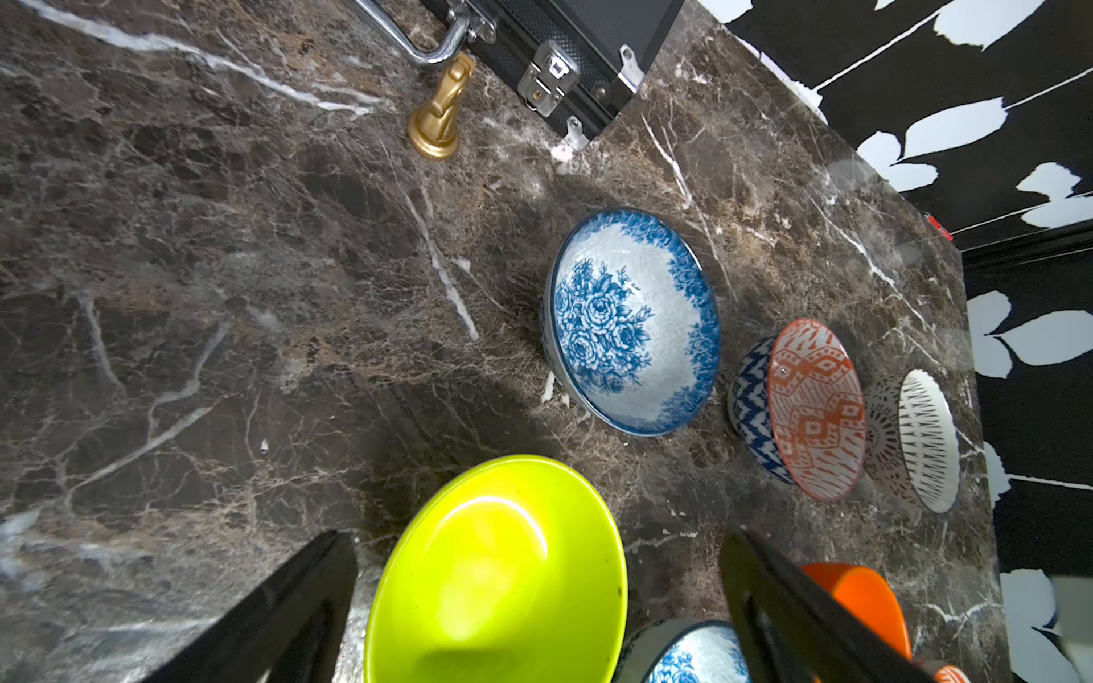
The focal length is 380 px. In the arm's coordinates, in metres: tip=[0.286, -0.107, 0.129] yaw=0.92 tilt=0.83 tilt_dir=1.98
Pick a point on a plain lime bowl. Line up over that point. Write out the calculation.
Plain lime bowl: at (498, 603)
Where the gripper would land: (429, 487)
Error right in the image ≈ 0.036 m
Error up in the image ≈ -0.053 m
Image right, in the arm's axes = (cos(yaw), sin(yaw)) = (cos(0.92), sin(0.92)) = (0.606, 0.796)
Image up, in the arm's axes = (-sin(yaw), cos(yaw)) = (-0.796, 0.606)
Move = error right * image right + error up * image up = 0.036 * (0.606, 0.796) + (-0.053) * (-0.796, 0.606) = (0.064, -0.003) m
Goal = tip + move = (0.286, -0.107) + (0.064, -0.003) = (0.350, -0.110) m
Length of the move = sqrt(0.064^2 + (-0.003)^2) = 0.064 m
Already lined up (within 0.02 m)? 0.064 >= 0.02, so no
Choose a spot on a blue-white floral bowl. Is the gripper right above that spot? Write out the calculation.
Blue-white floral bowl: at (628, 311)
Where the gripper would land: (429, 487)
Error right in the image ≈ 0.119 m
Error up in the image ≈ 0.097 m
Image right, in the arm's axes = (cos(yaw), sin(yaw)) = (cos(0.92), sin(0.92)) = (0.606, 0.796)
Image up, in the arm's axes = (-sin(yaw), cos(yaw)) = (-0.796, 0.606)
Move = error right * image right + error up * image up = 0.119 * (0.606, 0.796) + 0.097 * (-0.796, 0.606) = (-0.005, 0.154) m
Goal = tip + move = (0.286, -0.107) + (-0.005, 0.154) = (0.281, 0.047) m
Length of the move = sqrt((-0.005)^2 + 0.154^2) = 0.154 m
Lined up (within 0.02 m)? 0.154 >= 0.02, so no
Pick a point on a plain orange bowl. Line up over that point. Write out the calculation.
Plain orange bowl: at (859, 589)
Where the gripper would land: (429, 487)
Error right in the image ≈ 0.291 m
Error up in the image ≈ -0.076 m
Image right, in the arm's axes = (cos(yaw), sin(yaw)) = (cos(0.92), sin(0.92)) = (0.606, 0.796)
Image up, in the arm's axes = (-sin(yaw), cos(yaw)) = (-0.796, 0.606)
Move = error right * image right + error up * image up = 0.291 * (0.606, 0.796) + (-0.076) * (-0.796, 0.606) = (0.237, 0.186) m
Goal = tip + move = (0.286, -0.107) + (0.237, 0.186) = (0.523, 0.079) m
Length of the move = sqrt(0.237^2 + 0.186^2) = 0.301 m
Already lined up (within 0.02 m)? 0.301 >= 0.02, so no
